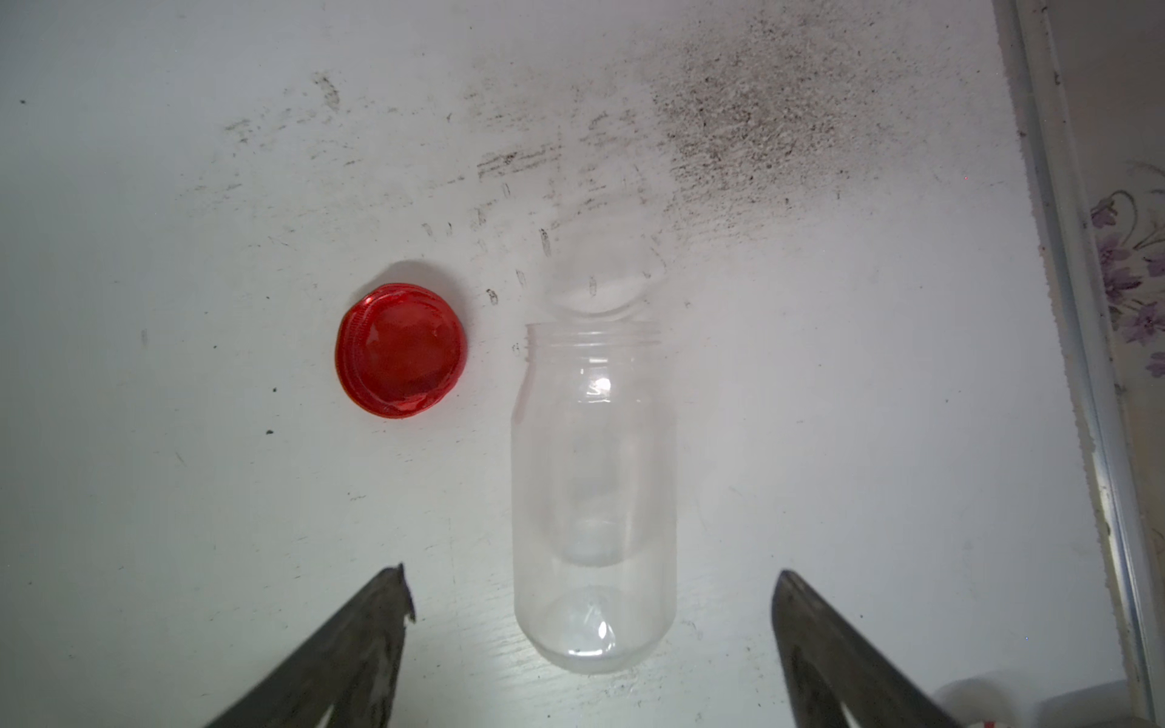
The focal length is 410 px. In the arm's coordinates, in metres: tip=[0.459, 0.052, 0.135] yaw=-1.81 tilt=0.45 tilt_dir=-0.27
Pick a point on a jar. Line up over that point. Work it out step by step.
Jar: at (592, 443)
Spot straight below the gripper: (584, 457)
Offset right in the image ≈ 0.004 m
Offset up in the image ≈ 0.006 m
Image right, in the arm's axes = (cos(yaw), sin(yaw)) = (cos(-1.81), sin(-1.81)) = (-0.237, -0.972)
Image up, in the arm's axes = (-sin(yaw), cos(yaw)) = (0.972, -0.237)
Move = offset right × image right + offset up × image up = 0.004 × (-0.237, -0.972) + 0.006 × (0.972, -0.237) = (0.005, -0.005) m
Goal = tip + move = (0.459, 0.052) + (0.005, -0.005) = (0.464, 0.047) m
Length of the move = √(0.005² + (-0.005)²) = 0.007 m
Lined up to begin with (within 0.02 m)? 0.007 < 0.02, so yes
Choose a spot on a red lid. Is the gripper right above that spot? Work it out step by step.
Red lid: at (402, 347)
Spot straight below the gripper: (584, 457)
Offset right in the image ≈ -0.098 m
Offset up in the image ≈ 0.054 m
Image right, in the arm's axes = (cos(yaw), sin(yaw)) = (cos(-1.81), sin(-1.81)) = (-0.237, -0.972)
Image up, in the arm's axes = (-sin(yaw), cos(yaw)) = (0.972, -0.237)
Move = offset right × image right + offset up × image up = -0.098 × (-0.237, -0.972) + 0.054 × (0.972, -0.237) = (0.076, 0.082) m
Goal = tip + move = (0.459, 0.052) + (0.076, 0.082) = (0.535, 0.134) m
Length of the move = √(0.076² + 0.082²) = 0.112 m
Lined up (within 0.02 m)? 0.112 ≥ 0.02, so no
